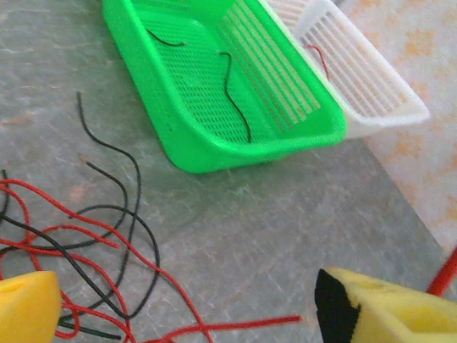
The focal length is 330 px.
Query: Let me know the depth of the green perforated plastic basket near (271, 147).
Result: 0.331 metres
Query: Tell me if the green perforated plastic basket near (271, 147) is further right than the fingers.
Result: yep
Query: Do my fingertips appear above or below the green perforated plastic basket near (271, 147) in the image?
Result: below
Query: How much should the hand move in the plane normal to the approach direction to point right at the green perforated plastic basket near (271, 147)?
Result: right 0.084 metres, down 0.058 metres
